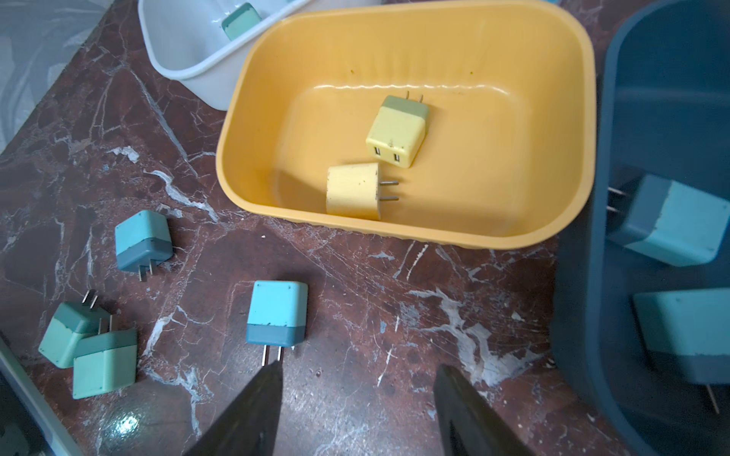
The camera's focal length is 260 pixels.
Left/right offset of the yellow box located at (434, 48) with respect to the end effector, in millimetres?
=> Right: 62 millimetres
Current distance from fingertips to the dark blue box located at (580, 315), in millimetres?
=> 117 millimetres
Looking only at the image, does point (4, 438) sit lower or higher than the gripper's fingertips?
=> Lower
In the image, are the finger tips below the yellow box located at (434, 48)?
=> Yes
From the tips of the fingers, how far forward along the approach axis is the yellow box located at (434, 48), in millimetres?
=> 188 millimetres
